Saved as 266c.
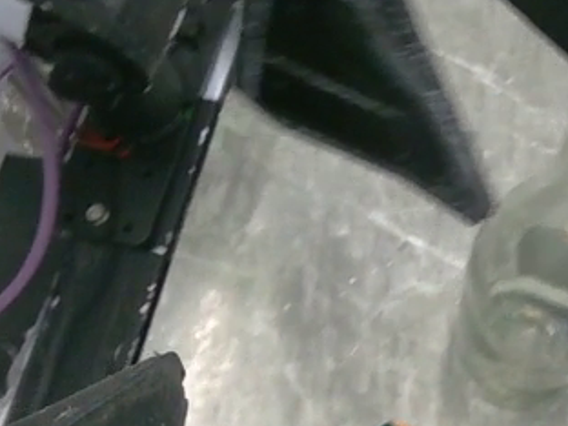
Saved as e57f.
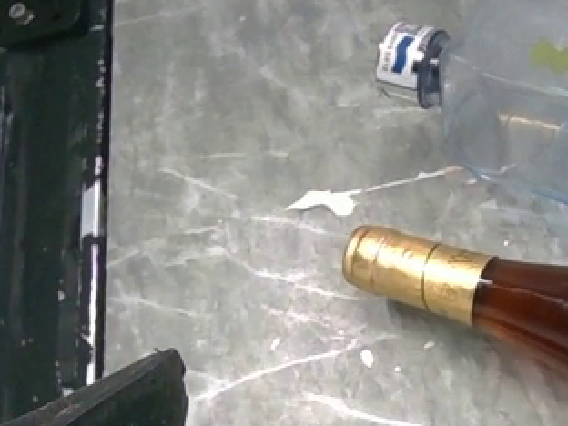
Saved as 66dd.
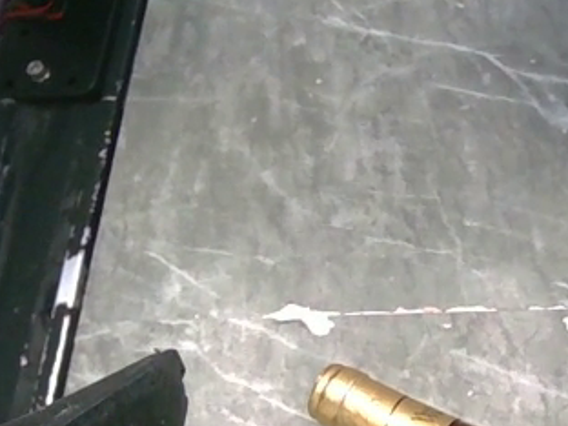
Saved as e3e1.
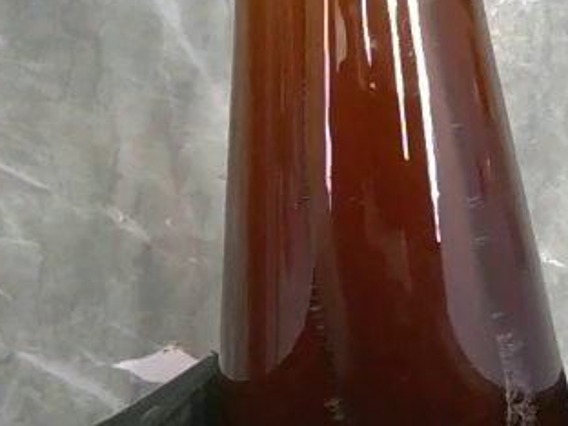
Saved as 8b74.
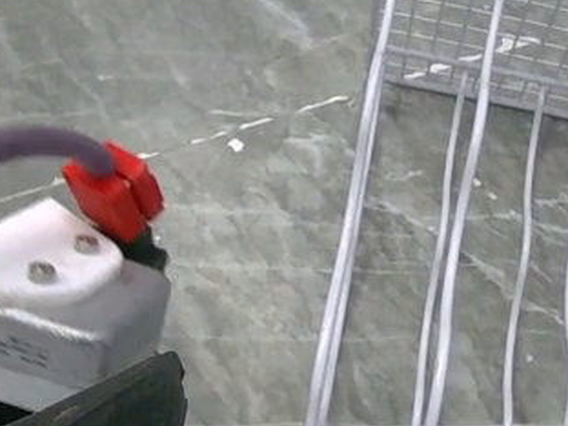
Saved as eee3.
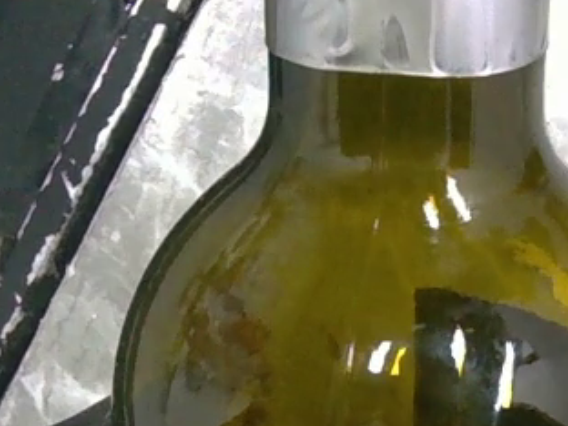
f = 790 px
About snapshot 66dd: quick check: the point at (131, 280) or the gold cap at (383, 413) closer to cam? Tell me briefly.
Looks like the gold cap at (383, 413).

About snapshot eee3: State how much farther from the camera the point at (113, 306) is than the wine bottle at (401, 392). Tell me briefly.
Something like 152 mm.

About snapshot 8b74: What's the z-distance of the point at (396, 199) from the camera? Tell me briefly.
About 394 mm from the camera.

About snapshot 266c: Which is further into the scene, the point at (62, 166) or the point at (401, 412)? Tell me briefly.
The point at (62, 166), I'd say.

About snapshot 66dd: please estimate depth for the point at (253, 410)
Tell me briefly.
388 mm, roughly.

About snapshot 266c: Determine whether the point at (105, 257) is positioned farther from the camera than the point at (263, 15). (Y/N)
Y

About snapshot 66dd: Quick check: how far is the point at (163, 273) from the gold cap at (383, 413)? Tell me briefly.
About 163 mm, straight-line.

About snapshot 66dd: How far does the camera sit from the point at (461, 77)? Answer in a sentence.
I'd estimate 457 mm.

